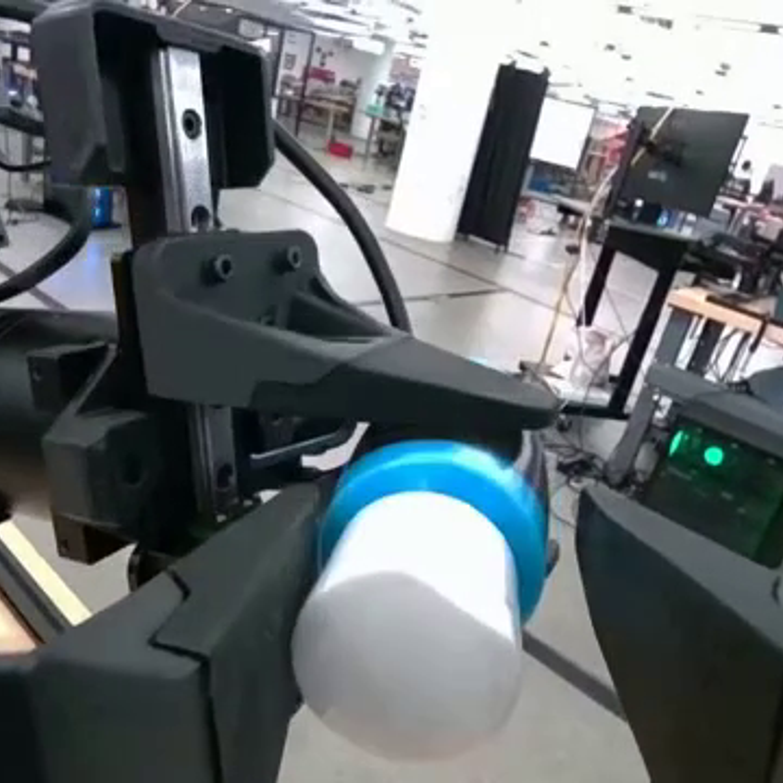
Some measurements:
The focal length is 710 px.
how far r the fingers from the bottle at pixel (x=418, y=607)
0.030 meters

